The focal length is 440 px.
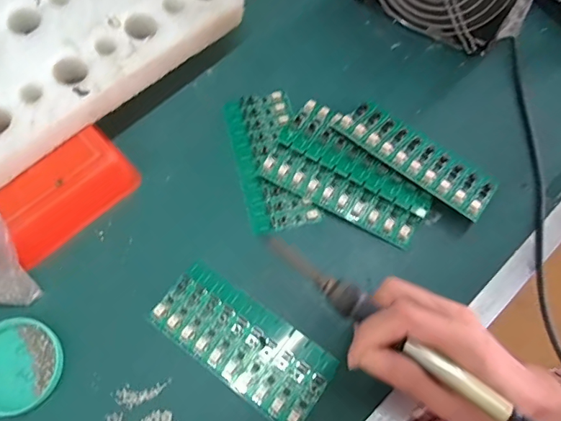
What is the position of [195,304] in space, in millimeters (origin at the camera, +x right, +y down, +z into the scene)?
(-67, 74, 341)

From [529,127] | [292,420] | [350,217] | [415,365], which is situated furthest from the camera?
[529,127]

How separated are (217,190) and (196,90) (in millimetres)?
108

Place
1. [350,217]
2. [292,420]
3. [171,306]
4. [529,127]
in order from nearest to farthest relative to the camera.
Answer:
[292,420] → [171,306] → [350,217] → [529,127]

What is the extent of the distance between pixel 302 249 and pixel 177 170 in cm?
13.1

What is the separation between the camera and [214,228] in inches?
15.36

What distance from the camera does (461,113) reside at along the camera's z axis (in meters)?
0.45

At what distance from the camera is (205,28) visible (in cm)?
39.2

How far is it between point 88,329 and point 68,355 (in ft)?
0.08

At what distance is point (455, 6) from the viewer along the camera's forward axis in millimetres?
422

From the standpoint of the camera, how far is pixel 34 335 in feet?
1.04

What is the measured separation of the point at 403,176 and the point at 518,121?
13.7 cm

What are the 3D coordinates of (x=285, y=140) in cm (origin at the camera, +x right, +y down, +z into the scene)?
(0.4, -6.1, 39.0)

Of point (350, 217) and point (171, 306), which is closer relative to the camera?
point (171, 306)

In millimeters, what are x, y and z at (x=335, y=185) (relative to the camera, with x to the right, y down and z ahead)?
(47, -21, 386)

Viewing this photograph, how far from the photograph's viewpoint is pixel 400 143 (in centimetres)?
39.9

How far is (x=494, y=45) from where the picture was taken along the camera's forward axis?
17.41 inches

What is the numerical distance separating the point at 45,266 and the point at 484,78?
1.420 ft

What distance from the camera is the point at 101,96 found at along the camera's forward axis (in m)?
0.35

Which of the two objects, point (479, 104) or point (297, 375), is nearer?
point (297, 375)

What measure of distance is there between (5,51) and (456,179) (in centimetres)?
38.5

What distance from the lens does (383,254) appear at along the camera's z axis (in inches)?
14.51

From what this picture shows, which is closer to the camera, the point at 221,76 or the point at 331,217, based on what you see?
the point at 331,217
